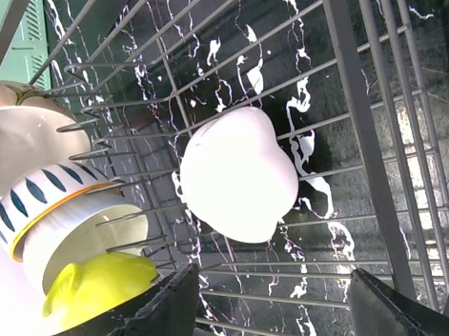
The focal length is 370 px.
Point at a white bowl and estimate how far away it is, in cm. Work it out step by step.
Pixel: (67, 237)
Edges: (24, 265), (133, 205)
Size in the image = √((133 - 24)² + (265 - 205)²) = 124 px
Real size ≈ 9.4 cm
Depth = focal length × real size / size in the image = 370 × 9.4 / 124 = 28.0 cm
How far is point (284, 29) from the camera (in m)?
0.241
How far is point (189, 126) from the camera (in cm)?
34.2
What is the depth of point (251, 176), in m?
0.239
